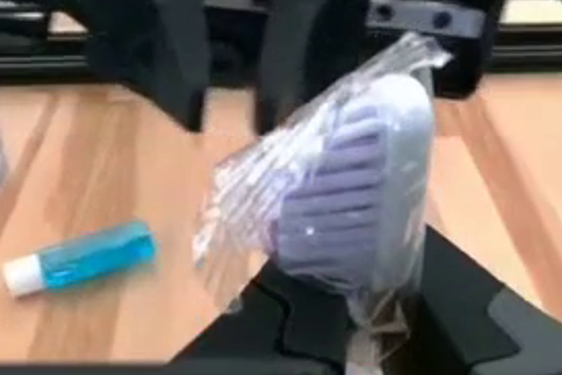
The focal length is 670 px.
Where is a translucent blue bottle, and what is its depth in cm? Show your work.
Pixel: (110, 252)
Edges: (7, 283), (151, 238)
Apparent size = √((151 - 7)² + (283 - 238)²) = 151 px
Real size ≈ 8.9 cm
Distance from the camera = focal length · real size / apparent size = 670 · 8.9 / 151 = 39.5 cm
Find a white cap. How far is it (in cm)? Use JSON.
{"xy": [21, 273], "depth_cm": 40.8}
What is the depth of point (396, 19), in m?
0.225
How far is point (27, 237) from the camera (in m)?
0.458
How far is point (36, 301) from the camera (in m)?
0.411
